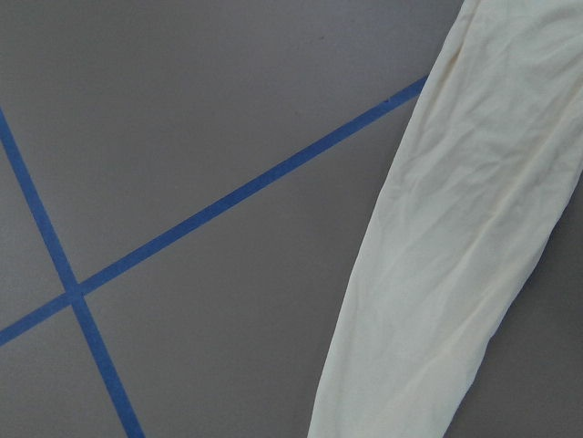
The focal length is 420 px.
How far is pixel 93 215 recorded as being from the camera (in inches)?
12.36

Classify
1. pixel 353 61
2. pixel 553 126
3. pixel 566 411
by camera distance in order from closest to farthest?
pixel 566 411 → pixel 553 126 → pixel 353 61

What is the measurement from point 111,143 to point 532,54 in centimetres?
32.5

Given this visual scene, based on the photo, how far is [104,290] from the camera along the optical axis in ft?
0.973

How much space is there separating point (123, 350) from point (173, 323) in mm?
38

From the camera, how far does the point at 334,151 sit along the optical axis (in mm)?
310

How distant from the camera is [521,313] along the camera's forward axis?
26.5cm

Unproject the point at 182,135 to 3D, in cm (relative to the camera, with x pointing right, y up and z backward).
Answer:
(-8.4, 6.6, -32.6)

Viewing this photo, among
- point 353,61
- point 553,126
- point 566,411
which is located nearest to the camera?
point 566,411

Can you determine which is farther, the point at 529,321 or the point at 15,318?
the point at 15,318

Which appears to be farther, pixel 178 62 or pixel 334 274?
pixel 178 62

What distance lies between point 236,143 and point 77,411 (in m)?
0.211

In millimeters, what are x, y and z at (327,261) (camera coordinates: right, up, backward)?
(24, -27, -287)

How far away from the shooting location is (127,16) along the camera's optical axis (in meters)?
0.364

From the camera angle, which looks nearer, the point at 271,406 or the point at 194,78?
the point at 271,406

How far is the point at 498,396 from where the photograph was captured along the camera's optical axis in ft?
0.832

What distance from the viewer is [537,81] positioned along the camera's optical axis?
30.7cm

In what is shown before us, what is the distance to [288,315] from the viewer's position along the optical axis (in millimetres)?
280

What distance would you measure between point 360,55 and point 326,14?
0.049 m

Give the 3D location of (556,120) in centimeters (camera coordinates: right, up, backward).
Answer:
(18.6, 7.1, -29.7)

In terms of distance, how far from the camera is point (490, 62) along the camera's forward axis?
1.030 feet

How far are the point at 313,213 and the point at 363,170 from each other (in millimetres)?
47

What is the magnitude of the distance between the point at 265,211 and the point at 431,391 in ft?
0.514
